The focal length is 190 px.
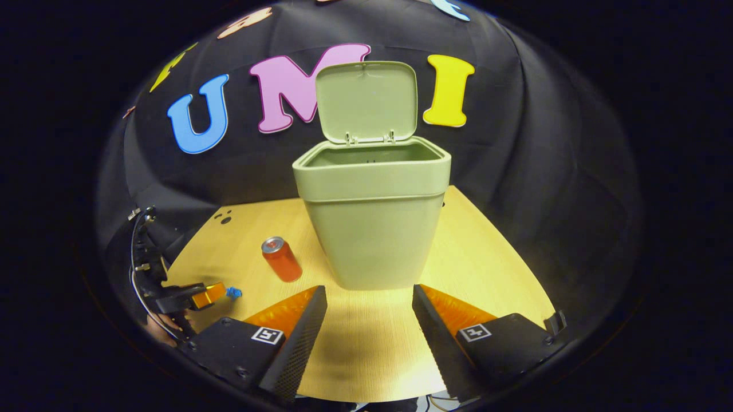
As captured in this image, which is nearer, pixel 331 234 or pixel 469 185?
pixel 331 234

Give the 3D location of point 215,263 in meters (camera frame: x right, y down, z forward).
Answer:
(-0.476, 0.185, 0.411)

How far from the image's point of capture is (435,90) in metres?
0.40

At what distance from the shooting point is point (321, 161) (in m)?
0.32

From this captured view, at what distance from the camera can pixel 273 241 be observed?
0.34 m

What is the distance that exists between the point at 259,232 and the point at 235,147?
0.34m

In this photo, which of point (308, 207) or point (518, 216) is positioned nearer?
point (308, 207)

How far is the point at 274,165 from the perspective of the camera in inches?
22.10

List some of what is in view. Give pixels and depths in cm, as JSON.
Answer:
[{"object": "paper", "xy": [233, 293], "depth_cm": 32.3}, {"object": "worktop", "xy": [475, 269], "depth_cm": 34.7}, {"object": "garbage bin", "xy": [373, 223], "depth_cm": 23.1}]

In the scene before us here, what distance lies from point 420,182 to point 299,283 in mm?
348

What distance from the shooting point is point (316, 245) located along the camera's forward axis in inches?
18.72

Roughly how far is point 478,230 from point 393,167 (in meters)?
0.41

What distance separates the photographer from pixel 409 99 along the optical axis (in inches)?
11.25

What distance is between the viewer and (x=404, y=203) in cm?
21.2

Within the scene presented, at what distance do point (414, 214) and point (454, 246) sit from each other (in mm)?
271

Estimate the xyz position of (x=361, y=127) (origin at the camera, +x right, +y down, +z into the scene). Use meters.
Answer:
(-0.010, -0.187, 0.327)

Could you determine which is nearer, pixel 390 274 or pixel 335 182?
pixel 335 182

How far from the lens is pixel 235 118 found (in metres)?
0.40
